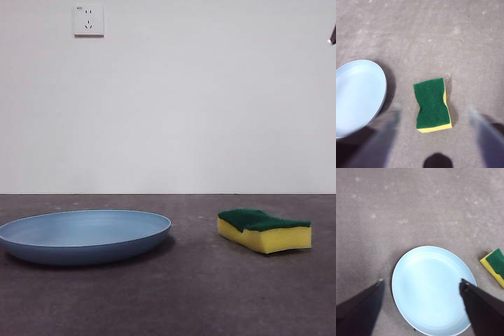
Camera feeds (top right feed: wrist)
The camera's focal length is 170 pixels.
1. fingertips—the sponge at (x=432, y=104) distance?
Something like 8.3 inches.
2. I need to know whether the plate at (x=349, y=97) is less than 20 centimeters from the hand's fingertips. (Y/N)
N
